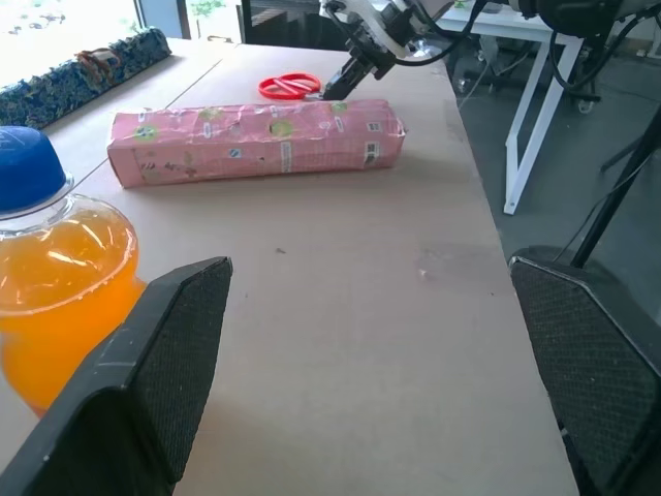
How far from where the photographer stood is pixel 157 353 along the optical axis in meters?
0.06

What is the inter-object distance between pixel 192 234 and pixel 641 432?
11.73 inches

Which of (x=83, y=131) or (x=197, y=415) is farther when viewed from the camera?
(x=83, y=131)

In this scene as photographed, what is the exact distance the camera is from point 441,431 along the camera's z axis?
0.652 feet

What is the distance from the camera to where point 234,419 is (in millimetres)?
199

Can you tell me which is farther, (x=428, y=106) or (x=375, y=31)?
(x=428, y=106)

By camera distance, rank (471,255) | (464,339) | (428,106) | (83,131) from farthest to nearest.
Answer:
(428,106) → (83,131) → (471,255) → (464,339)

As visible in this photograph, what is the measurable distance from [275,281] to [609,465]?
0.741ft

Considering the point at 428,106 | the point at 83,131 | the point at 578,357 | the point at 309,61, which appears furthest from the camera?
the point at 309,61

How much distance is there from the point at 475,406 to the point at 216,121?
0.30 metres

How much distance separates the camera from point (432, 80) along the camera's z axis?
607 mm

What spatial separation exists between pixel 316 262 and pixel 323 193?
92 mm

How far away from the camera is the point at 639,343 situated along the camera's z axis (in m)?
0.06

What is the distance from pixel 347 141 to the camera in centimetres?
36.4

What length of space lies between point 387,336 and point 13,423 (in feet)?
0.64

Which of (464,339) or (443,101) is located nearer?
(464,339)

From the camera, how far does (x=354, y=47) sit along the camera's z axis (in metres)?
0.42

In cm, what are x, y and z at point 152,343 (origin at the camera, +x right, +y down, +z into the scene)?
(-2.8, 1.4, 6.2)

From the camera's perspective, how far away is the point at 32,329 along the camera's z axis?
0.12 m

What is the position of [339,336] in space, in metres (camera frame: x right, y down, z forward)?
(0.004, 0.051, 0.242)

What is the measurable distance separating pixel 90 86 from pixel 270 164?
30.1 cm

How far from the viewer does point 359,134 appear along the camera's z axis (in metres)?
0.36

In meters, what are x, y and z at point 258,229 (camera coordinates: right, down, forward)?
(-0.057, -0.015, 0.319)
